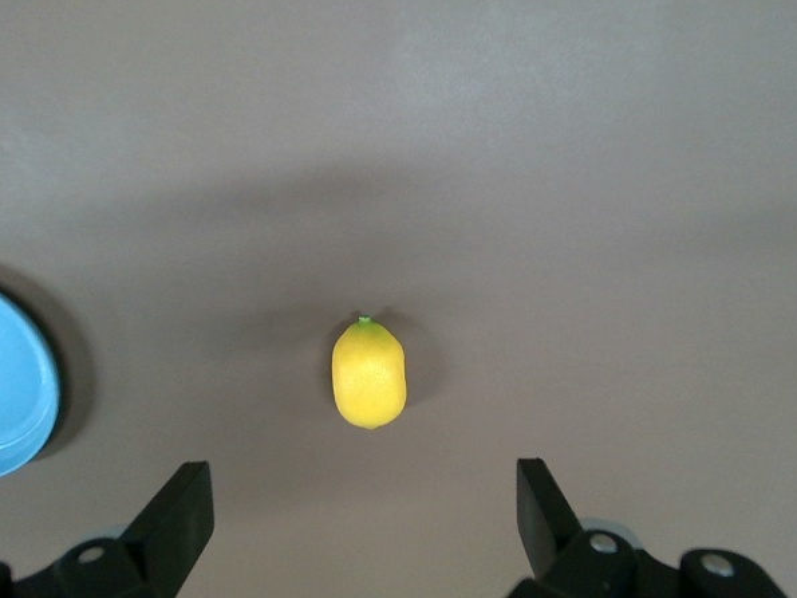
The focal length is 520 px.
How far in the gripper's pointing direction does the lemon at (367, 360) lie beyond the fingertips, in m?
0.231 m

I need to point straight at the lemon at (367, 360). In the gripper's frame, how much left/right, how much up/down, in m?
0.011 m to the left and 0.029 m down

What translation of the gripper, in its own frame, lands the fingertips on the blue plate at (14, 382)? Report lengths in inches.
12.6 in to the left, 2.5 in down and 11.0 in forward

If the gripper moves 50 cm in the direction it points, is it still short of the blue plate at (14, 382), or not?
No

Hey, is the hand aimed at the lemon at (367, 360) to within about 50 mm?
Yes

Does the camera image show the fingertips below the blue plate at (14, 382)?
Yes

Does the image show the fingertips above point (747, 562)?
Yes

